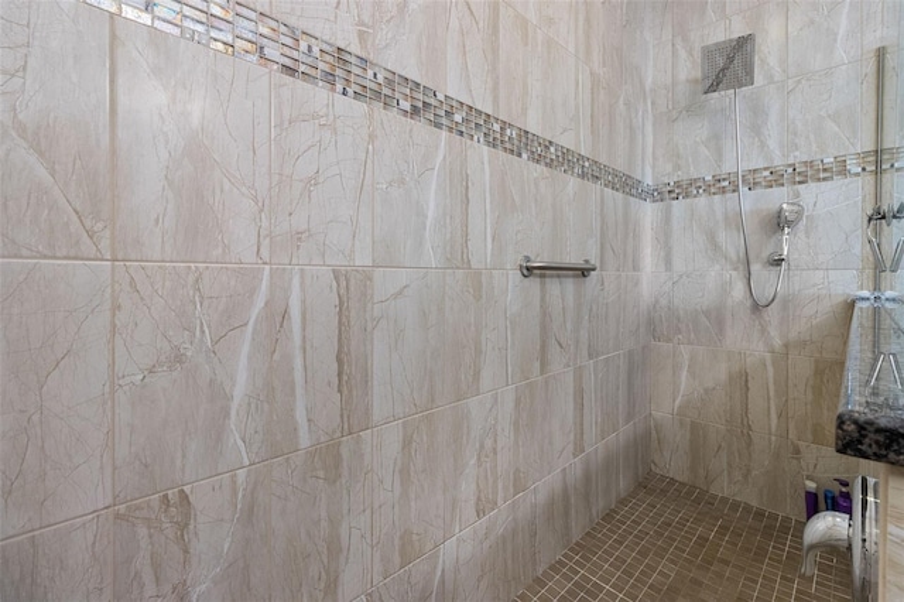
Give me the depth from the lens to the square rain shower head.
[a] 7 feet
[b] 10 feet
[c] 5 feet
[a] 7 feet
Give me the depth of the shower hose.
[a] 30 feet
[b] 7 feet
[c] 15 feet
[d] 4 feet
[b] 7 feet
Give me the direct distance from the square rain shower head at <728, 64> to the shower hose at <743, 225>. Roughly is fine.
2 feet
